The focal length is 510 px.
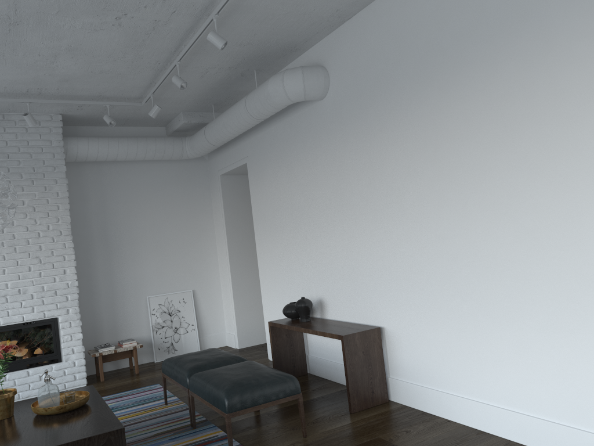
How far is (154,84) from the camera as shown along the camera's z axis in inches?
215

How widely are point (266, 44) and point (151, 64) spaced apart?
1.12 meters

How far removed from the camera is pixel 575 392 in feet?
9.42

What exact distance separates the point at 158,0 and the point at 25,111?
10.1 feet

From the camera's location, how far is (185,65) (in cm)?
502

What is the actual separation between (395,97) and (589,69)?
1509 millimetres

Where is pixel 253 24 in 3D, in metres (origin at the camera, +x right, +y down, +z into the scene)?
(-0.36, -1.64, 4.25)

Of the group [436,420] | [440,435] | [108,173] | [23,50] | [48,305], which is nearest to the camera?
[440,435]

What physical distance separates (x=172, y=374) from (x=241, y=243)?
2.98 meters

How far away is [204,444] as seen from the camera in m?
3.75

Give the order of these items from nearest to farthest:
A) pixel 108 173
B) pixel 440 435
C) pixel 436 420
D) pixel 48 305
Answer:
pixel 440 435 < pixel 436 420 < pixel 48 305 < pixel 108 173

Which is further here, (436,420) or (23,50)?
(23,50)

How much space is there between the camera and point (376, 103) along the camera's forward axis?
4.15 metres

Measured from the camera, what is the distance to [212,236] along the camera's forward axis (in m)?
7.54

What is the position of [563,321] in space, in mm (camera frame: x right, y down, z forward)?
(1502, 554, 2898)

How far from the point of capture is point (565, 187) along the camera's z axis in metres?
2.82

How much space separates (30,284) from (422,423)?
4498 mm

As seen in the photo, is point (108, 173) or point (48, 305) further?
point (108, 173)

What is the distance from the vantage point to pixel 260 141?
6038 millimetres

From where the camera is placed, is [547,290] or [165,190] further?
[165,190]

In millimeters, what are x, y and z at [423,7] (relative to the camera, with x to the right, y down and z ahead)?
(892, -1517, 3622)

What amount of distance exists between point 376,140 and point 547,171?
5.04 ft

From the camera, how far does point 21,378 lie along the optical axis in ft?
18.7
